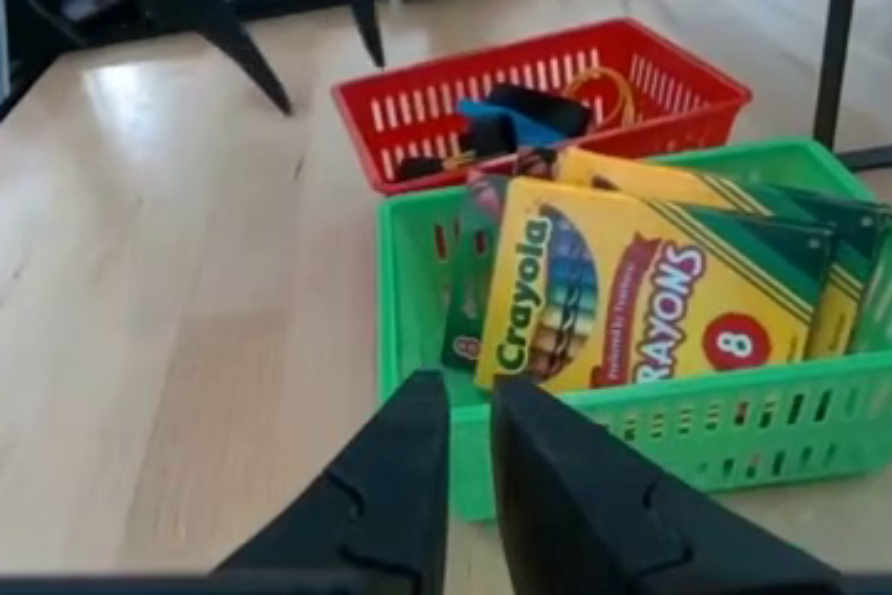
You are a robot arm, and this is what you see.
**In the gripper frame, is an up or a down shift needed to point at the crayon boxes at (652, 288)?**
Down.

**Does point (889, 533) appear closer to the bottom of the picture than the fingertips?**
Yes.

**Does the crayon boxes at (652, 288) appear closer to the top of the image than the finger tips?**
Yes.

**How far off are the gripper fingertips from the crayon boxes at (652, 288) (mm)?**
About 148 mm.

